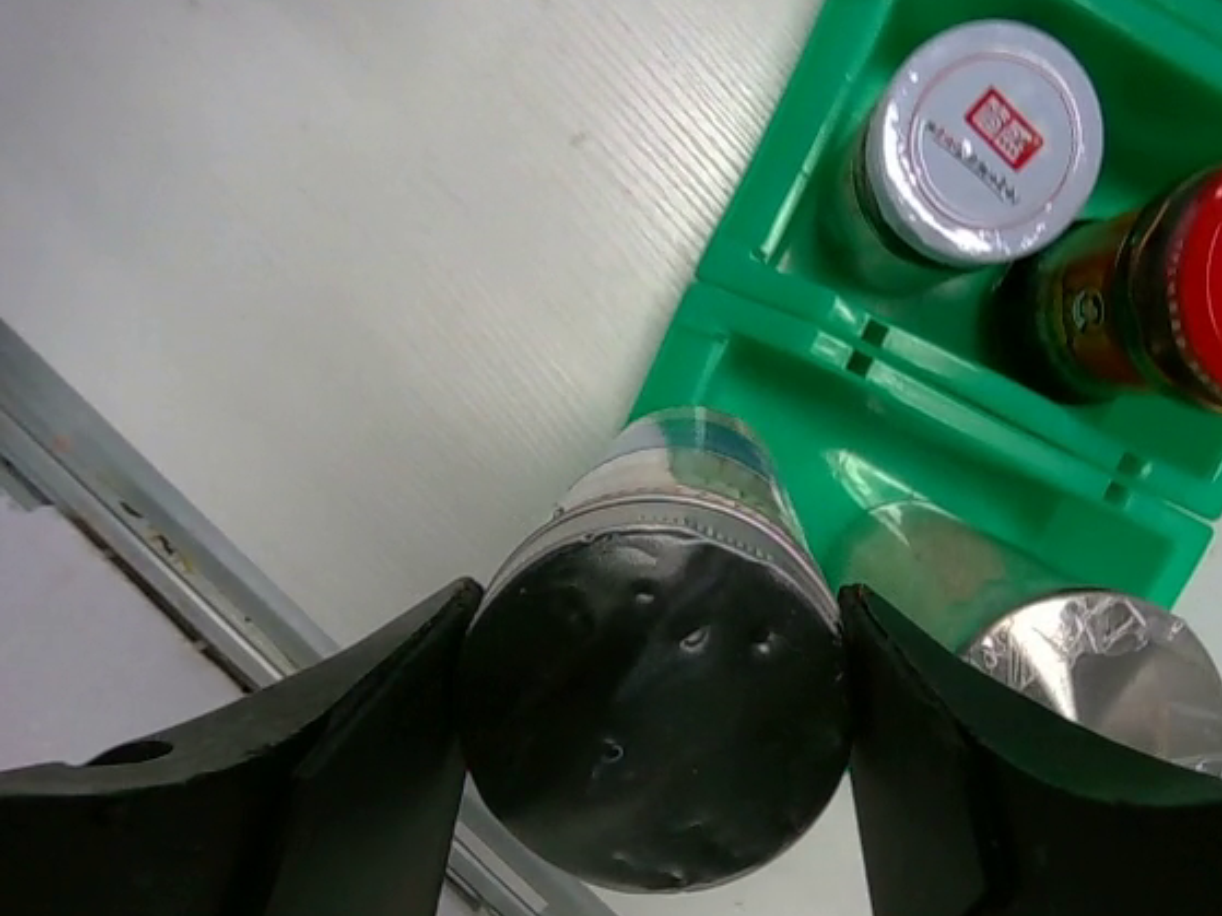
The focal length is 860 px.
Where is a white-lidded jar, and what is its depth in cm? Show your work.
Position in the image: (978, 151)
Opposite edges: (884, 96), (1080, 208)
Size in pixels = sqrt((1080 - 884)^2 + (208 - 96)^2) = 226 px
Real size ≈ 6.0 cm
Distance from the camera = focal length * real size / size in pixels = 860 * 6.0 / 226 = 22.8 cm
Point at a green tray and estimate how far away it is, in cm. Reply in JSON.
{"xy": [858, 436], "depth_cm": 33.0}
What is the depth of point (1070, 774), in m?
0.068
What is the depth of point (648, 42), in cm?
30.9
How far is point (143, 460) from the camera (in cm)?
32.5
